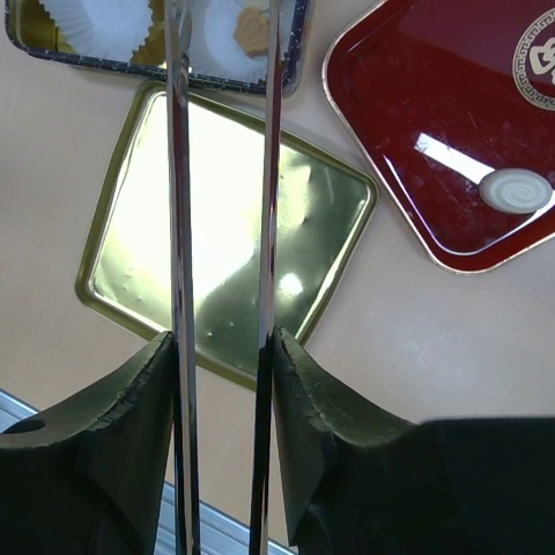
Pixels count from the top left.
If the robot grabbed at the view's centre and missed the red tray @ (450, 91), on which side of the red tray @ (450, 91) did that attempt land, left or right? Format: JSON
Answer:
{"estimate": "left"}
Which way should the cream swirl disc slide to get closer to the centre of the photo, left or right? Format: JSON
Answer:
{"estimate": "left"}
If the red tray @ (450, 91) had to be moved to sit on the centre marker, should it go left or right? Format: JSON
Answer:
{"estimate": "left"}
